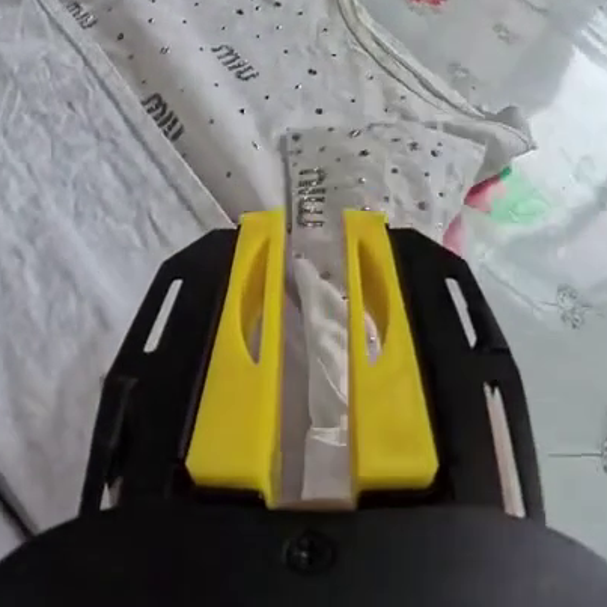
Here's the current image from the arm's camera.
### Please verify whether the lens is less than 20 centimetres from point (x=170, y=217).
No.

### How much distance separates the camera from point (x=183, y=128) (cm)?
33.5 centimetres.

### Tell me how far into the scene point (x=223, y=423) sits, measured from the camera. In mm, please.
71 millimetres.

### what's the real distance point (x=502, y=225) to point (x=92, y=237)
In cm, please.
35.5 centimetres.

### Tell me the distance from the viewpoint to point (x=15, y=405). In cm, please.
24.1 centimetres.

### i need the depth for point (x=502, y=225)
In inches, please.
14.5 inches.

